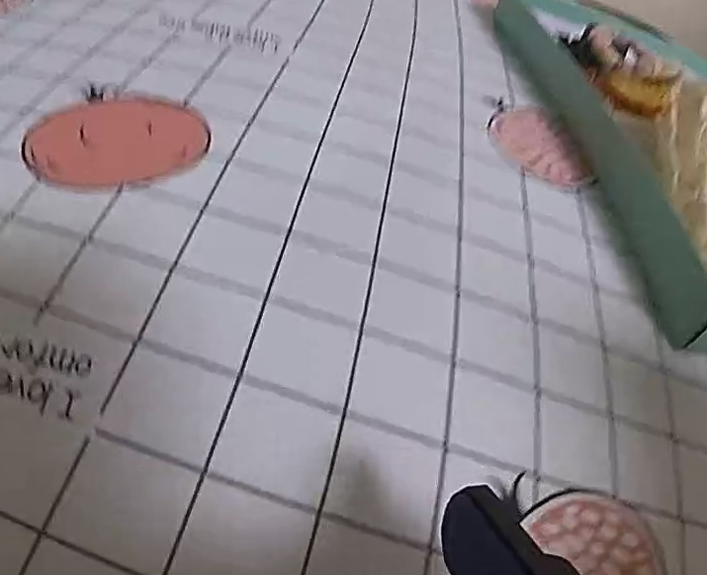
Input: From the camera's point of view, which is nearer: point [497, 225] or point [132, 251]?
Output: From the camera's viewpoint, the closer of point [497, 225] and point [132, 251] is point [132, 251].
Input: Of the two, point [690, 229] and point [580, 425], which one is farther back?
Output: Out of point [690, 229] and point [580, 425], the one further from the camera is point [690, 229].
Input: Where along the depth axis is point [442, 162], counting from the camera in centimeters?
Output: Point [442, 162] lies at roughly 23.7 cm from the camera.
